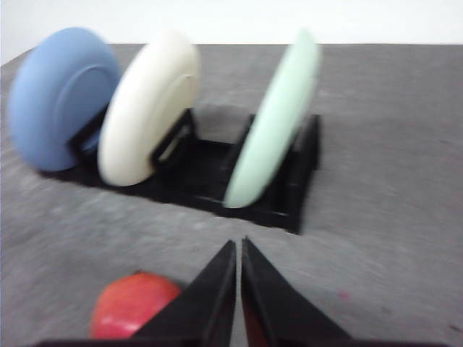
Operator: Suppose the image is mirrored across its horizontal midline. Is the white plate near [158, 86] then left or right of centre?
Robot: left
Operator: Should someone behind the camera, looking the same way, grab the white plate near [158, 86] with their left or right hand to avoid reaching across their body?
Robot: left
